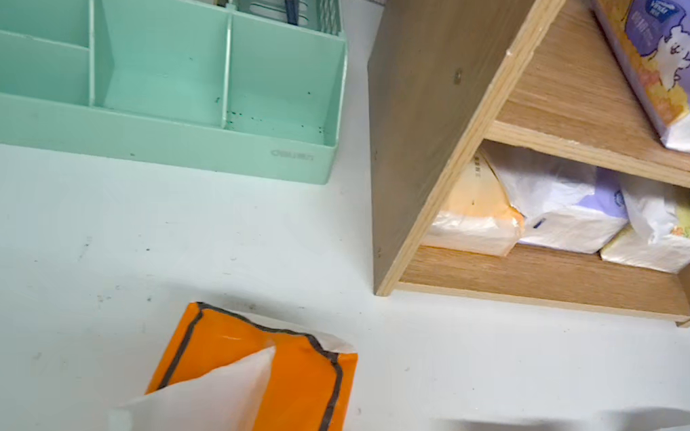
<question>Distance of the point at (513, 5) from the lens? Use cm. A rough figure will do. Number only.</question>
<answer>18</answer>
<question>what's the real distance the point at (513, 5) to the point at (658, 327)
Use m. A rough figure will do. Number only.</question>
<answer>0.36</answer>
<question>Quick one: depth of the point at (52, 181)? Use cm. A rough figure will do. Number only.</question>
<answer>35</answer>
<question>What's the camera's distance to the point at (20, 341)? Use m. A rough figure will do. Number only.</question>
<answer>0.29</answer>
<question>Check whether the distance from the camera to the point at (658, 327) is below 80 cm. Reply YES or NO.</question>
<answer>YES</answer>
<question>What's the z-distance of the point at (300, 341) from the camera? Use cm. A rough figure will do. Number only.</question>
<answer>24</answer>
